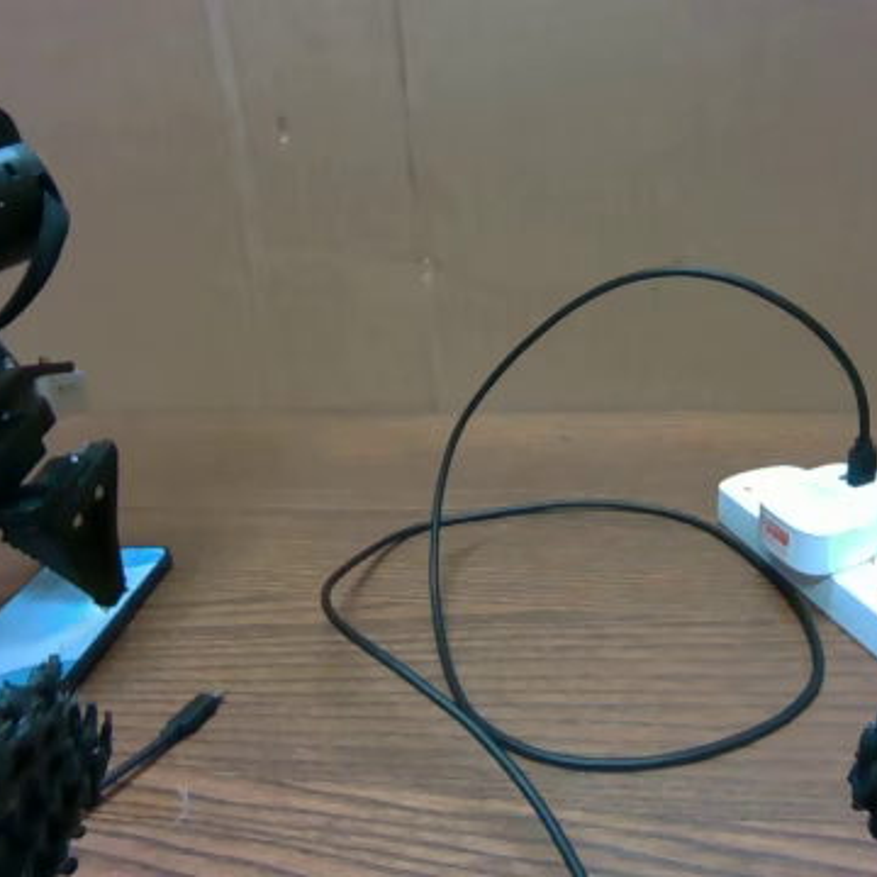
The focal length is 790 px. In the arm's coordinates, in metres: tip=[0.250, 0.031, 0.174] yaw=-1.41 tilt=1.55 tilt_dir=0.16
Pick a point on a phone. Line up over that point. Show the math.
Phone: at (49, 622)
Going straight down, the gripper lands: below the image
Offset right in the image ≈ -0.252 m
Offset up in the image ≈ 0.263 m
Image right, in the arm's axes = (cos(yaw), sin(yaw)) = (cos(-1.41), sin(-1.41)) = (0.160, -0.987)
Image up, in the arm's axes = (-sin(yaw), cos(yaw)) = (0.987, 0.160)
Move = offset right × image right + offset up × image up = -0.252 × (0.160, -0.987) + 0.263 × (0.987, 0.160) = (0.219, 0.291) m
Goal = tip + move = (0.250, 0.031) + (0.219, 0.291) = (0.469, 0.322) m
Distance to move = √(0.219² + 0.291²) = 0.364 m
Lined up to begin with (within 0.02 m)? 0.364 ≥ 0.02, so no
